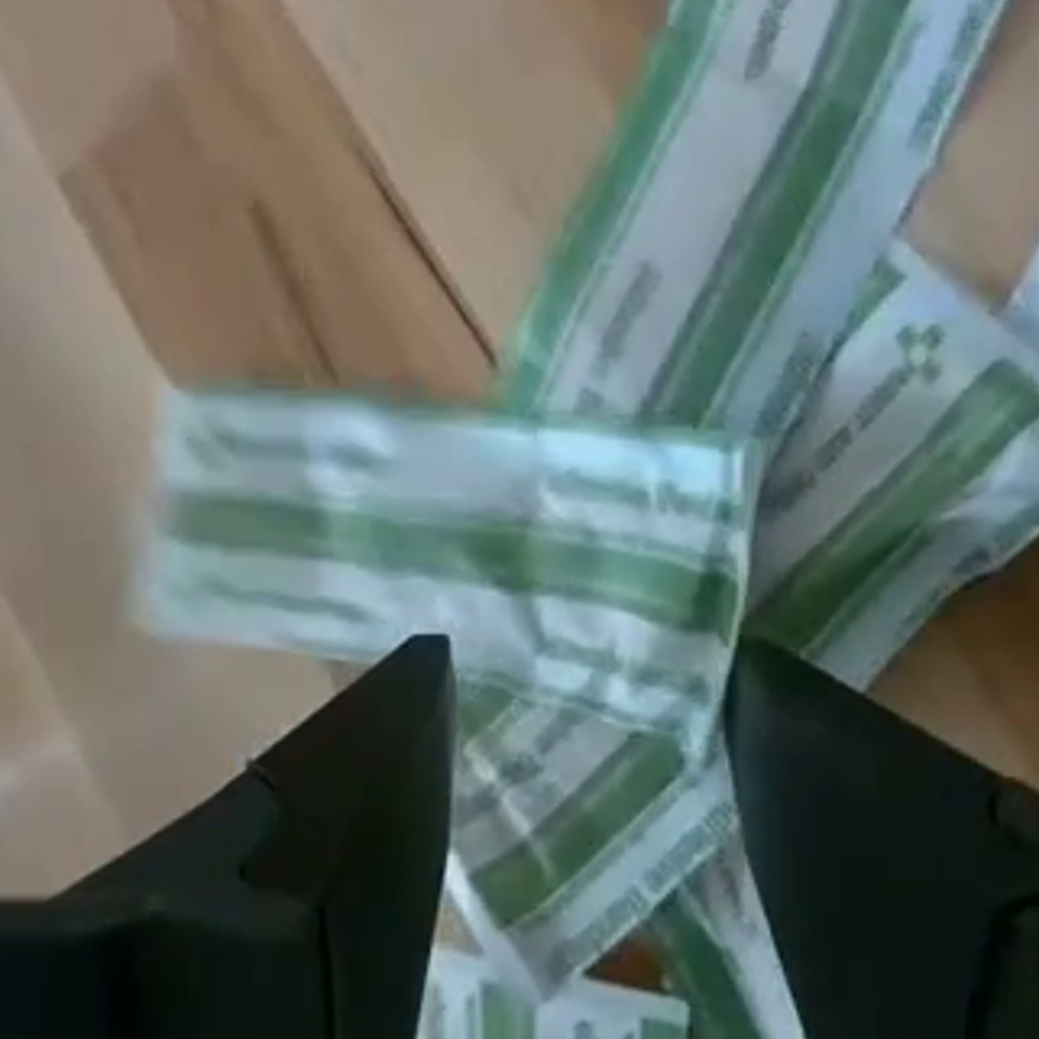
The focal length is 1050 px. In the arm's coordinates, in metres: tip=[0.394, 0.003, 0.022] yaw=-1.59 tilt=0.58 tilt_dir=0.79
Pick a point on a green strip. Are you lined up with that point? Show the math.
Green strip: at (445, 538)
Going straight down, the gripper lands at: (643, 685)
Offset right in the picture: about -0.024 m
Offset up in the picture: about 0.018 m
Picture right, in the arm's axes = (cos(yaw), sin(yaw)) = (cos(-1.59), sin(-1.59)) = (-0.019, -1.000)
Picture up, in the arm's axes = (-sin(yaw), cos(yaw)) = (1.000, -0.019)
Move = offset right * picture right + offset up * picture up = -0.024 * (-0.019, -1.000) + 0.018 * (1.000, -0.019) = (0.018, 0.024) m
Goal = tip + move = (0.394, 0.003) + (0.018, 0.024) = (0.412, 0.027) m
Length of the move = sqrt(0.018^2 + 0.024^2) = 0.030 m
Lined up (within 0.02 m)? 0.030 >= 0.02, so no
